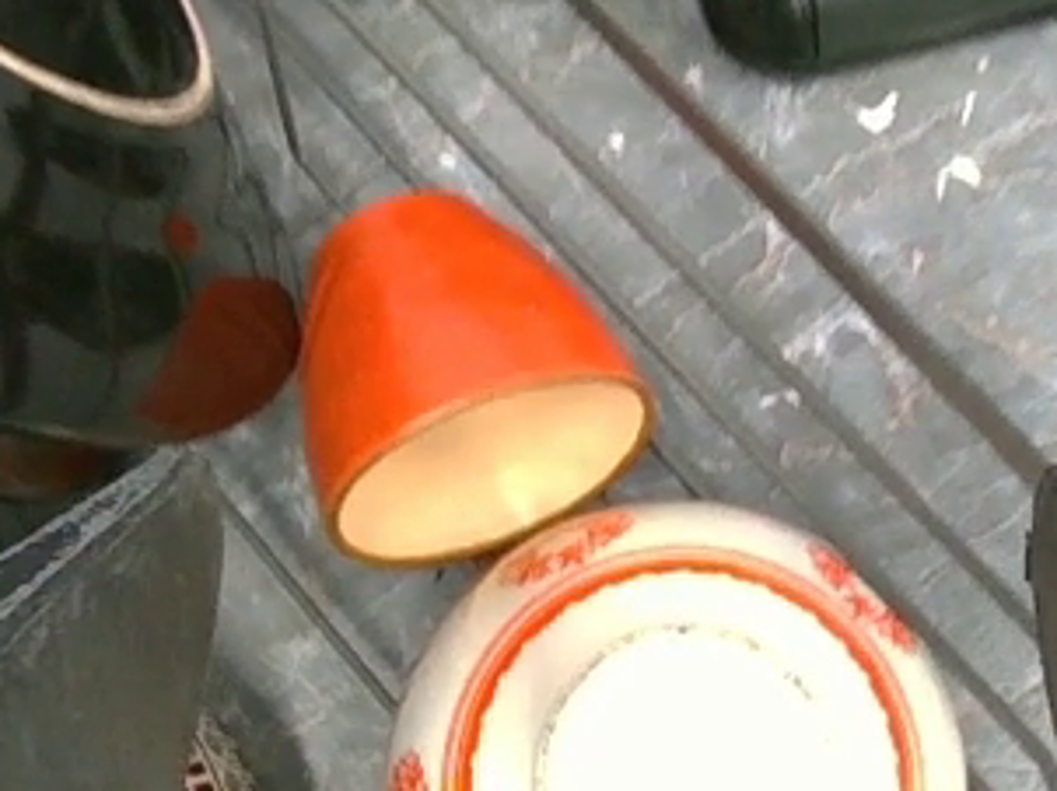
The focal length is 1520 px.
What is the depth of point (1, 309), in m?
0.213
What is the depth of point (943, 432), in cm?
34.8
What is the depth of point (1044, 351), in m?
0.356
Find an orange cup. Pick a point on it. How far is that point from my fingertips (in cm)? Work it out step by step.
Where the fingertips would meet: pixel (637, 510), depth ≈ 14.9 cm
Orange cup: pixel (474, 386), depth ≈ 26.2 cm
Ahead = object depth − fingertip depth = 26.2 − 14.9 = 11.3 cm
Right of the fingertips ≈ -3.0 cm
Down from the fingertips ≈ -0.7 cm
Distance = √(ahead² + right² + down²) = √(11.3² + (-3.0)² + (-0.7)²) = 11.7 cm
